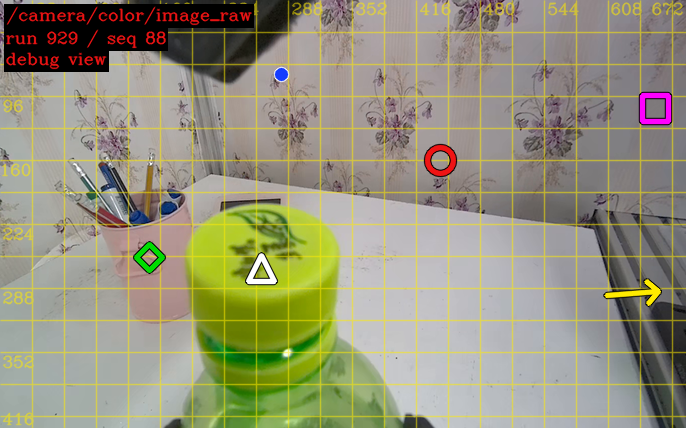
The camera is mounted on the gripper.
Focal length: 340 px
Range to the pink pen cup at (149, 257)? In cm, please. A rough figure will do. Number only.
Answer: 32
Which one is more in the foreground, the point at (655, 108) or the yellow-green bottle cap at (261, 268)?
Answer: yellow-green bottle cap at (261, 268)
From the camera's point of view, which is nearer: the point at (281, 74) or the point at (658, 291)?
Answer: point at (658, 291)
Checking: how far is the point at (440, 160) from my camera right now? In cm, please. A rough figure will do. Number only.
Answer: 64
